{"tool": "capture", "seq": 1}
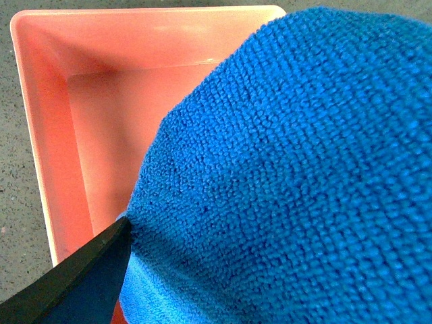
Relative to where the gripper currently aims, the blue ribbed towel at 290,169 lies 10 millimetres right and 37 millimetres up.
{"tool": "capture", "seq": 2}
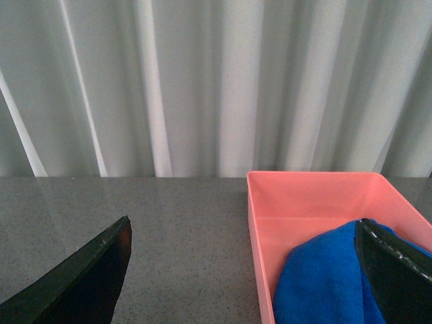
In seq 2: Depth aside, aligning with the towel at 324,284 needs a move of 123 millimetres right and 217 millimetres down.
